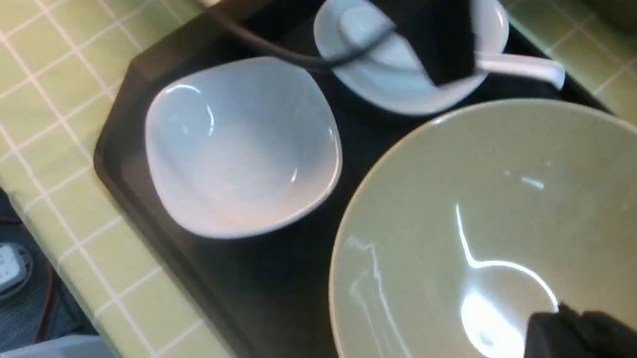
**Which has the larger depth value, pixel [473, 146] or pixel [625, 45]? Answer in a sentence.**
Pixel [625, 45] is farther.

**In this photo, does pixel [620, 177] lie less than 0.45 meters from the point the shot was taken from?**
Yes.

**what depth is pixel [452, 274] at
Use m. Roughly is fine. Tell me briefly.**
0.36 meters, roughly.

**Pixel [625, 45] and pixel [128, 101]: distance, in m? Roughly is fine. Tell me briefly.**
About 0.36 meters.

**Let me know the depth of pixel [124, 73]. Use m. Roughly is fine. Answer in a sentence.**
The depth is 0.45 meters.

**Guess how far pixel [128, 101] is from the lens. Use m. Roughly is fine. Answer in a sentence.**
It's roughly 0.40 meters from the lens.

